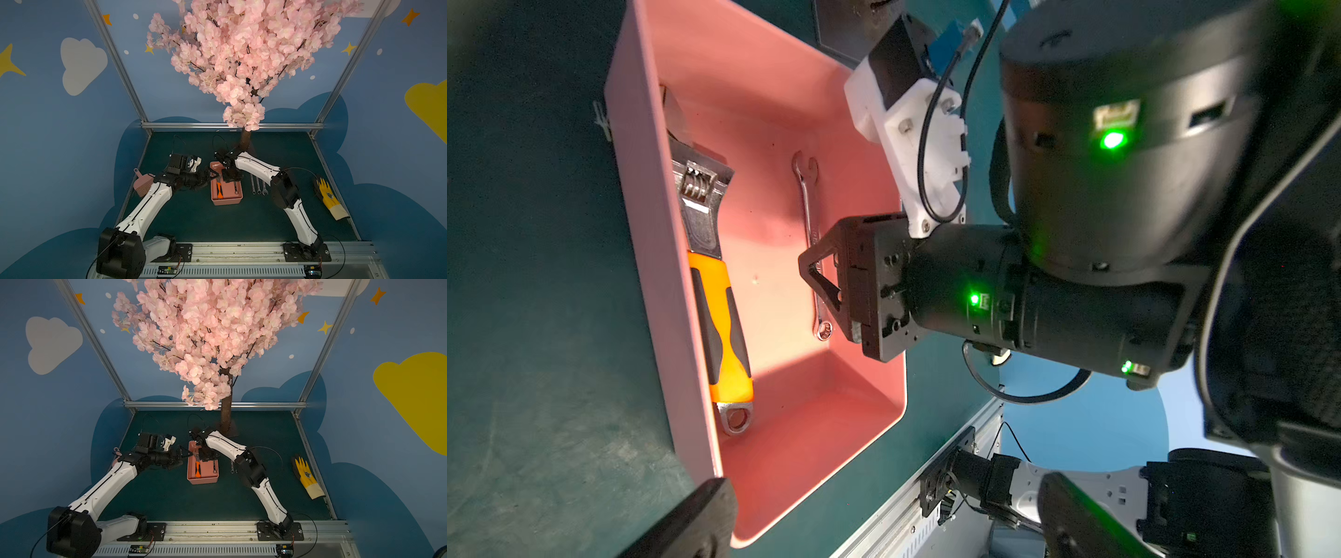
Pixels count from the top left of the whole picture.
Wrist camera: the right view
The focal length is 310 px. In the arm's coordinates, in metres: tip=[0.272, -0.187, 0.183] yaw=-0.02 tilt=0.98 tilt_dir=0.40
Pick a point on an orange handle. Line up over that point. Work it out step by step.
Orange handle: at (717, 313)
Where the gripper would land: (671, 355)
Offset right in the picture ≈ 0.021 m
Offset up in the picture ≈ 0.023 m
Picture right, in the arm's axes = (cos(yaw), sin(yaw)) = (cos(-0.02), sin(-0.02)) = (1.000, -0.020)
Picture up, in the arm's axes = (-sin(yaw), cos(yaw)) = (0.020, 1.000)
Move = offset right × picture right + offset up × picture up = 0.021 × (1.000, -0.020) + 0.023 × (0.020, 1.000) = (0.021, 0.023) m
Target = tip + move = (0.272, -0.187) + (0.021, 0.023) = (0.293, -0.164) m
Length of the move = √(0.021² + 0.023²) = 0.031 m
Lined up already (within 0.02 m)? 0.031 ≥ 0.02, so no
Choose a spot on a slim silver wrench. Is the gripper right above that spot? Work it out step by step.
Slim silver wrench: at (807, 216)
Where the gripper would land: (671, 355)
Offset right in the picture ≈ 0.102 m
Offset up in the picture ≈ 0.086 m
Picture right, in the arm's axes = (cos(yaw), sin(yaw)) = (cos(-0.02), sin(-0.02)) = (1.000, -0.020)
Picture up, in the arm's axes = (-sin(yaw), cos(yaw)) = (0.020, 1.000)
Move = offset right × picture right + offset up × picture up = 0.102 × (1.000, -0.020) + 0.086 × (0.020, 1.000) = (0.104, 0.084) m
Target = tip + move = (0.272, -0.187) + (0.104, 0.084) = (0.376, -0.103) m
Length of the move = √(0.104² + 0.084²) = 0.134 m
Lined up (within 0.02 m)? 0.134 ≥ 0.02, so no
